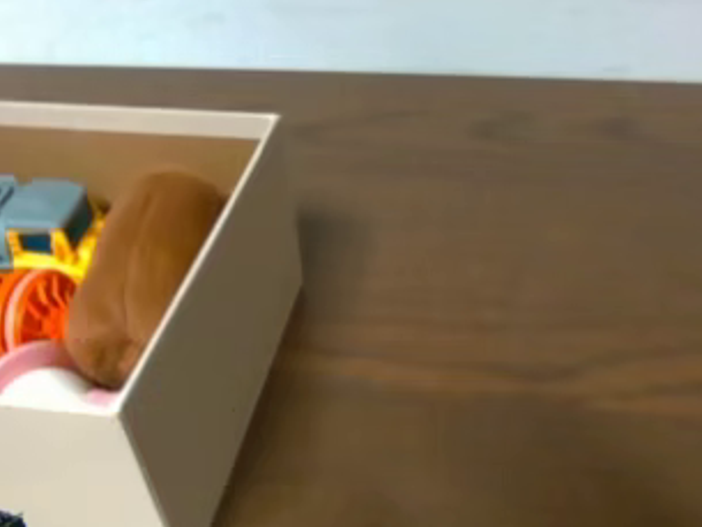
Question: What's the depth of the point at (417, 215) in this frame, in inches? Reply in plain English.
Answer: Somewhere near 18.7 inches.

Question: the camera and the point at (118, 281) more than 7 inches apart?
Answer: Yes.

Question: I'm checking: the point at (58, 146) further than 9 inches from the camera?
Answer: Yes.

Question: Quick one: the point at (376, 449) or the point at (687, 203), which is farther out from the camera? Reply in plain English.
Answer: The farther one is the point at (687, 203).

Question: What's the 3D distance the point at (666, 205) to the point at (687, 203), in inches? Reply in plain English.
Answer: Somewhere around 0.5 inches.

